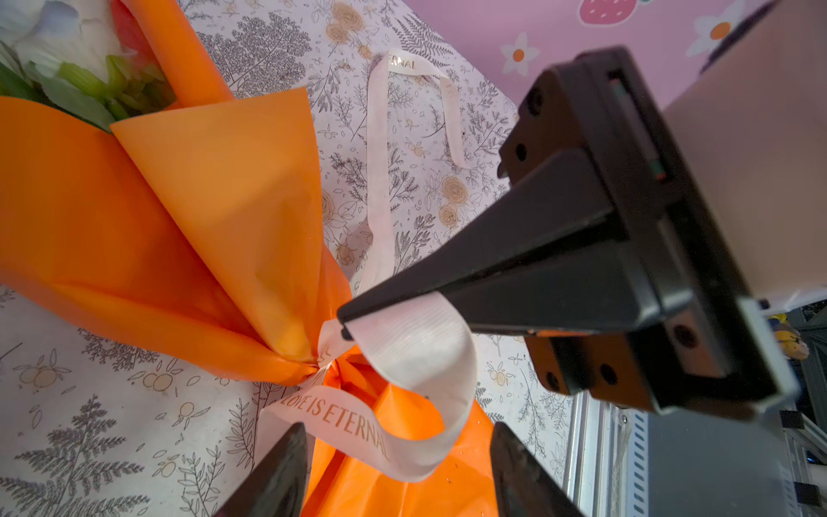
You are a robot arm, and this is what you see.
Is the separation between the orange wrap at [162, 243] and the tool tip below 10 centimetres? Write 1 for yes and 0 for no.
0
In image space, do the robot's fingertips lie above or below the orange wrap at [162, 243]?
below
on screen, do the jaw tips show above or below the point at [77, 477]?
above
